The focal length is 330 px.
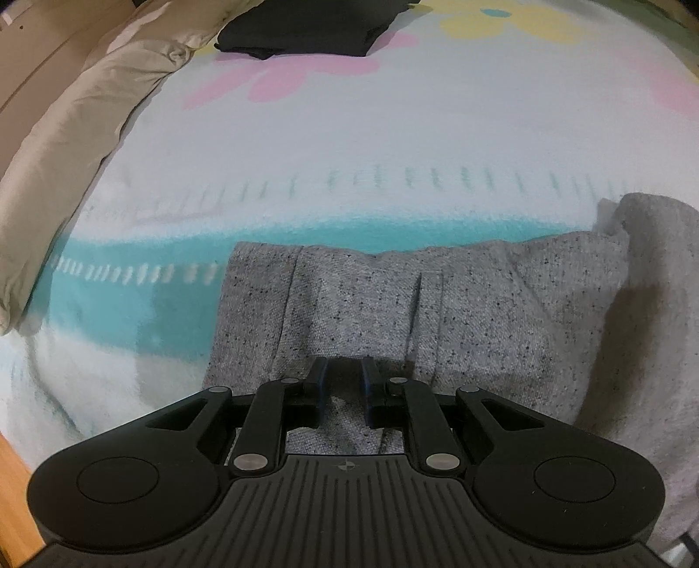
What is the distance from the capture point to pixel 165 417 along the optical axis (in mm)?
77

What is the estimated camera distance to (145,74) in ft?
1.340

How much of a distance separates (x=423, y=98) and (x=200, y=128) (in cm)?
24.7

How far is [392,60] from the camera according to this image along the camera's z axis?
0.298m

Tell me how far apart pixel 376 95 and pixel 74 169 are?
0.414 m

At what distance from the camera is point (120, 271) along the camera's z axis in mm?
257

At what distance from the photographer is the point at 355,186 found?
0.775 ft

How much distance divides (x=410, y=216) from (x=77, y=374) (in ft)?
1.022

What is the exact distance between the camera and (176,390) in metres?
0.198

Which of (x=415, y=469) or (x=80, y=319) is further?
(x=80, y=319)

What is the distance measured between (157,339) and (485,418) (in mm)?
223

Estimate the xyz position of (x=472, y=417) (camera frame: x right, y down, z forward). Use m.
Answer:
(0.038, 0.032, 0.080)

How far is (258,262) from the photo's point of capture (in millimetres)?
179

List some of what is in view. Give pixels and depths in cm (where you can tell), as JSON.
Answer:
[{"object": "folded black garment", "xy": [305, 22], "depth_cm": 33.0}, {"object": "white blanket", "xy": [393, 130], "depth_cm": 25.4}, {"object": "beige duvet", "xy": [65, 144]}]

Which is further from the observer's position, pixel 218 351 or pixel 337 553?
pixel 218 351

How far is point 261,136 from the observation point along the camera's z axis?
285 millimetres

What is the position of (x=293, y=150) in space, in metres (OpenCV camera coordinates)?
(-0.035, -0.132, 0.267)

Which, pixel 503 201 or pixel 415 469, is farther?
pixel 503 201
